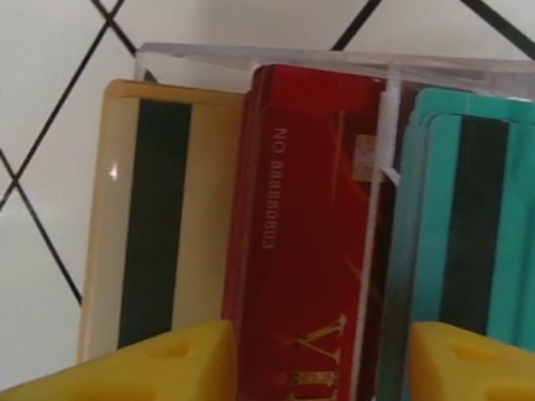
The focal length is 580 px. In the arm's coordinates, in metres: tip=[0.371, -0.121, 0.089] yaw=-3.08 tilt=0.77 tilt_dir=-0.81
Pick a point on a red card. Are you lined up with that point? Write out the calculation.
Red card: at (294, 287)
Where the gripper would land if lowered straight down: (401, 315)
Error right in the picture ~ -0.023 m
Error up in the picture ~ 0.004 m
Picture right, in the arm's axes = (cos(yaw), sin(yaw)) = (cos(-3.08), sin(-3.08)) = (-0.998, -0.062)
Picture up, in the arm's axes = (-sin(yaw), cos(yaw)) = (0.062, -0.998)
Move = error right * picture right + error up * picture up = -0.023 * (-0.998, -0.062) + 0.004 * (0.062, -0.998) = (0.023, -0.003) m
Goal = tip + move = (0.371, -0.121) + (0.023, -0.003) = (0.394, -0.124) m
Distance to move = sqrt(0.023**2 + (-0.003)**2) = 0.023 m
Lined up (within 0.02 m)? 0.023 >= 0.02, so no
